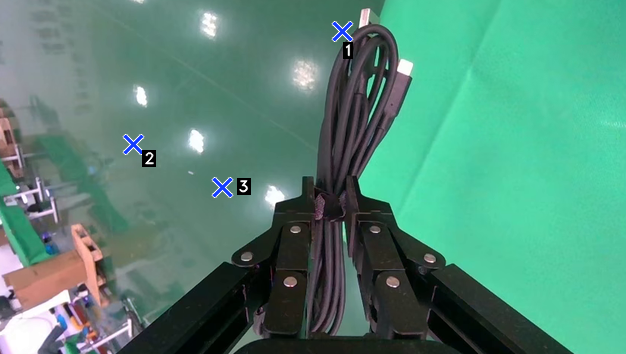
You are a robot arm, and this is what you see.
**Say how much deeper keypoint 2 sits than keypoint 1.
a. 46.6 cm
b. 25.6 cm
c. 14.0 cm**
a

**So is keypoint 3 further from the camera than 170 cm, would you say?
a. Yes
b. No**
b

